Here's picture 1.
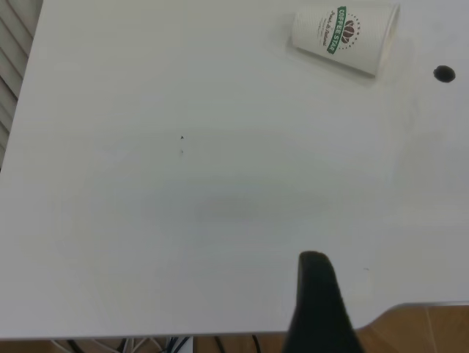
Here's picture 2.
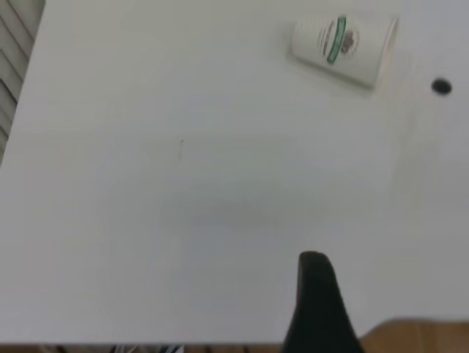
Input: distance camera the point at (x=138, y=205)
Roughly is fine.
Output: Somewhere near 0.53 m.
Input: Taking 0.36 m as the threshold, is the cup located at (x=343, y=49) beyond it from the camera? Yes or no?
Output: Yes
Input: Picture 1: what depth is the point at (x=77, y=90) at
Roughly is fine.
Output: Close to 0.60 m.
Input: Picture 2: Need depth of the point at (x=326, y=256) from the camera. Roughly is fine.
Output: Looks like 0.50 m.
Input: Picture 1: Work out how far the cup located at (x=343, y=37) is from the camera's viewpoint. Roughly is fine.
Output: 0.55 m from the camera.
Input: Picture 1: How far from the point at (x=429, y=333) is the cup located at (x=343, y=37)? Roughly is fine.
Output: approx 0.92 m
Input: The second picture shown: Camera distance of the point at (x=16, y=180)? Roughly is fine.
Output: Close to 0.54 m.
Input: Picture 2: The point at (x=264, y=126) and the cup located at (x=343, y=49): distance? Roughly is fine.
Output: roughly 0.13 m
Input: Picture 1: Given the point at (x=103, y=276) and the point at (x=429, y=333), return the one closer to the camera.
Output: The point at (x=103, y=276), by the look of it.
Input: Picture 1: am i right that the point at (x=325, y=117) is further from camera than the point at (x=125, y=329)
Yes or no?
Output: Yes
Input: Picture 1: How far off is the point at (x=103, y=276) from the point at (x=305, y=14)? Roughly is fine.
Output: Estimated: 0.40 m.
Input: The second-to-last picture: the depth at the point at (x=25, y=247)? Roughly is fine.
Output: 0.50 m from the camera.
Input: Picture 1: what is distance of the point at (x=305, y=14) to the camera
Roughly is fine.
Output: Its depth is about 0.58 m.
